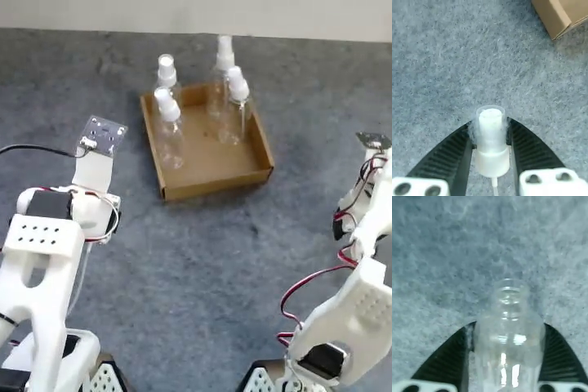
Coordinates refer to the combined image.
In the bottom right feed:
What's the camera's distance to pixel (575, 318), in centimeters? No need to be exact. 12 cm
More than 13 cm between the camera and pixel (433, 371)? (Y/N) N
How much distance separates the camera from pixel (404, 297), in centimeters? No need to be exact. 13 cm
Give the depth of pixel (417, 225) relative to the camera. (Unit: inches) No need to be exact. 4 in
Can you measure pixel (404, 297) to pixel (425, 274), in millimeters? 26 mm
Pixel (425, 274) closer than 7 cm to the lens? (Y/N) N
